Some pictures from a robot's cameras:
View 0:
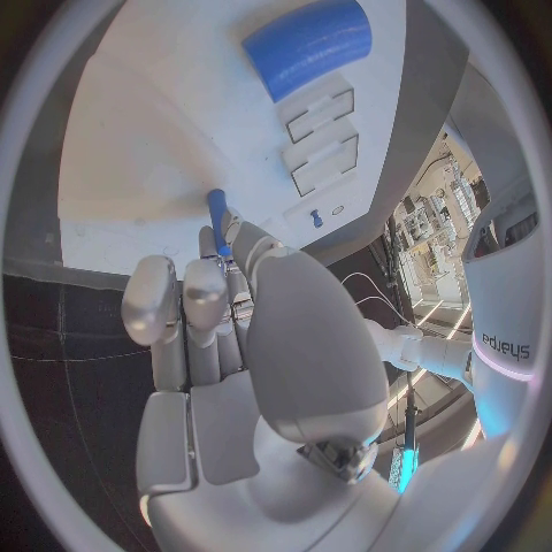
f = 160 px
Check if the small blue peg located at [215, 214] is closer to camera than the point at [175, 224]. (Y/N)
Y
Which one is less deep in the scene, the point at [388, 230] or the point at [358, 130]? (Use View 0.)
The point at [358, 130]
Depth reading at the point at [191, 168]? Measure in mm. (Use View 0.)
Approximately 104 mm
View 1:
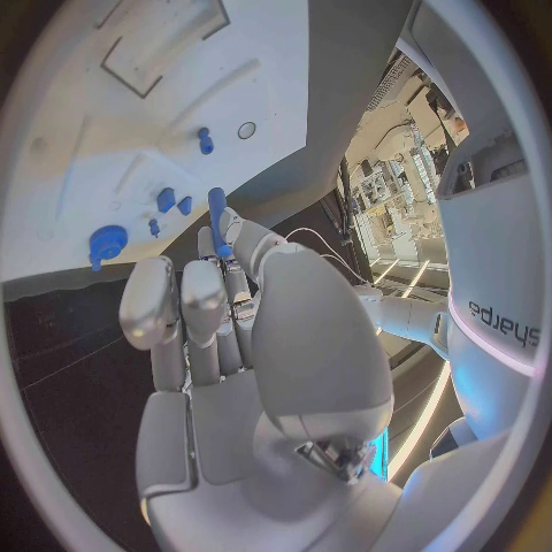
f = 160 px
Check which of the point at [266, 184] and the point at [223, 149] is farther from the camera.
The point at [266, 184]
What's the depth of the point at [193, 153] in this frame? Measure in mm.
Approximately 138 mm
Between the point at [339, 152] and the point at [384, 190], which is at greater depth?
The point at [384, 190]
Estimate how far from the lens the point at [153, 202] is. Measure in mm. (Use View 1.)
Approximately 163 mm
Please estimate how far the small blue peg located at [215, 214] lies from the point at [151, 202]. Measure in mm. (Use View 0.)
Approximately 66 mm
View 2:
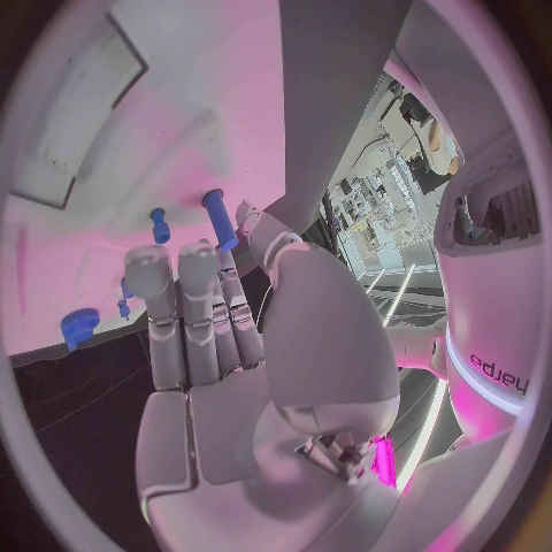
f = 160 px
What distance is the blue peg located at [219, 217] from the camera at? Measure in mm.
Approximately 122 mm
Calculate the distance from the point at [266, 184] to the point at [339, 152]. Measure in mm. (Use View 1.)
Approximately 195 mm
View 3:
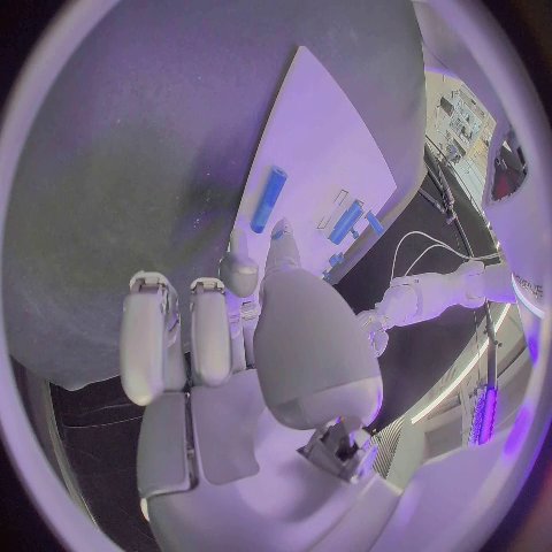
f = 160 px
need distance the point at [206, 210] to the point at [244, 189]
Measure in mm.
Approximately 35 mm
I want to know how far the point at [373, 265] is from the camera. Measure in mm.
Approximately 737 mm
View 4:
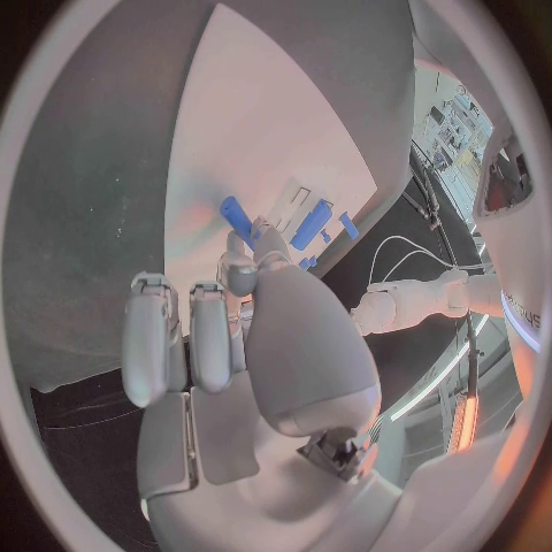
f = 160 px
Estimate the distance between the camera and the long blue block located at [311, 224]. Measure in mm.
Approximately 185 mm
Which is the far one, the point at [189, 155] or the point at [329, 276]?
The point at [329, 276]
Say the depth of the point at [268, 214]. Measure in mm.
Approximately 166 mm
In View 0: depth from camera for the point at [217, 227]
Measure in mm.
Approximately 119 mm
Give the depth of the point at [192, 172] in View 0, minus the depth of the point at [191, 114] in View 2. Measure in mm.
44 mm
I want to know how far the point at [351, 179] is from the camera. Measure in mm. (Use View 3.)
Approximately 180 mm
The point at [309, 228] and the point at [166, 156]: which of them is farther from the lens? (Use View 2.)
The point at [309, 228]
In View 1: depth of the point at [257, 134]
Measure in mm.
Approximately 164 mm
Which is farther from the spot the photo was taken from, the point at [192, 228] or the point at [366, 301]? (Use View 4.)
The point at [366, 301]
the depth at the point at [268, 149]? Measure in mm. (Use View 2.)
Approximately 129 mm
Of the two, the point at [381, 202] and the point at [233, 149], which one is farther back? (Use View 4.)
The point at [381, 202]
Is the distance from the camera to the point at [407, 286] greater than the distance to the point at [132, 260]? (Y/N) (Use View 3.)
Y
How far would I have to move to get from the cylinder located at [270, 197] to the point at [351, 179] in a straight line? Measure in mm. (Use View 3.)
Approximately 138 mm
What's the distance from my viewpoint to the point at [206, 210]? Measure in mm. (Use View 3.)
Approximately 116 mm
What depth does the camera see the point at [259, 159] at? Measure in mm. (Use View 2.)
Approximately 133 mm
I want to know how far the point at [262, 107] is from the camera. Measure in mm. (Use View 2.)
Approximately 87 mm
